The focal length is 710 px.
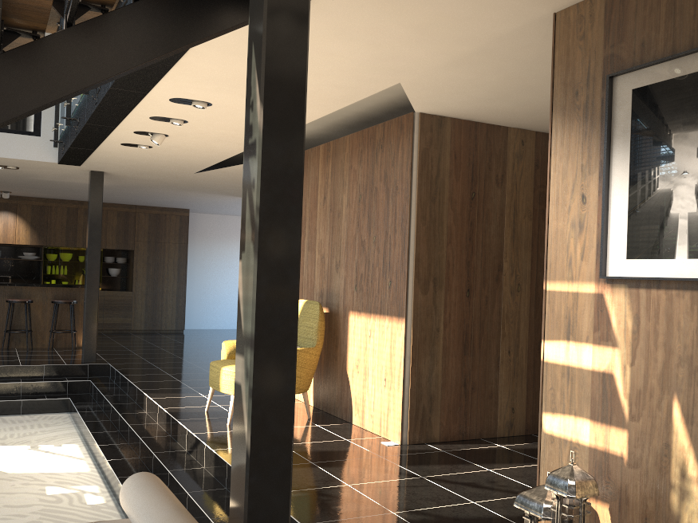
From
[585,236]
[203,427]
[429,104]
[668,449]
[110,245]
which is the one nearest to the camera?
[668,449]

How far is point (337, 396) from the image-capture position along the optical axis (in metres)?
6.72

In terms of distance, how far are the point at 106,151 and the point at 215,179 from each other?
7.72 ft

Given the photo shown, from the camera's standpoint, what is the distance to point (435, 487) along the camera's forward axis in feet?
14.9

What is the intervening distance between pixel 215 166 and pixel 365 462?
708 centimetres

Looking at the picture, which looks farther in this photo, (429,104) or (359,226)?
(359,226)

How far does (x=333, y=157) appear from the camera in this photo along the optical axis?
7017 mm

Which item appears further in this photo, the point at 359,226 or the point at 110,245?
the point at 110,245

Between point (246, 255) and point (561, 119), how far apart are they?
5.95 ft

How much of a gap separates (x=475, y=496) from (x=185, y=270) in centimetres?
1184

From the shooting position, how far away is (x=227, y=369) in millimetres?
6242

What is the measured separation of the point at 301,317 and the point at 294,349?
4.28 metres

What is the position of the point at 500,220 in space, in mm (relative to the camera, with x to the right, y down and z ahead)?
(1305, -353, 6130)

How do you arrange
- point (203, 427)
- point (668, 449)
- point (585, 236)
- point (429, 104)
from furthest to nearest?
point (203, 427), point (429, 104), point (585, 236), point (668, 449)

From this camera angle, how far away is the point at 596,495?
2.91 meters

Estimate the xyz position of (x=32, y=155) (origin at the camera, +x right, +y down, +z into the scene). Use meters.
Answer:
(-4.10, -1.38, 9.09)

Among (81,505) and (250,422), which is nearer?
(250,422)

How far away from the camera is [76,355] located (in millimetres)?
10517

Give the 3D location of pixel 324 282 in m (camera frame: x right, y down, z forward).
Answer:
(-0.25, 0.21, 7.09)

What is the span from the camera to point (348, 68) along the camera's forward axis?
463 cm

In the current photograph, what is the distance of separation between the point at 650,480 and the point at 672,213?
1.10m

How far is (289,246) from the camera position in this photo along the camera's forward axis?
2548mm

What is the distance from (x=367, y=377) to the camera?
6212 millimetres
